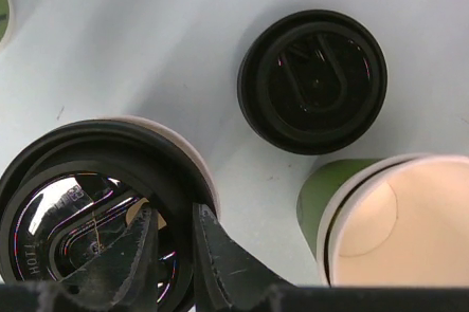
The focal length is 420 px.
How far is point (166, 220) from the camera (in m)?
0.141
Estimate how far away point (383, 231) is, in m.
0.277
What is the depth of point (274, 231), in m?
0.295
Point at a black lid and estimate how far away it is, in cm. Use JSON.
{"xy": [312, 78], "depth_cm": 24.7}
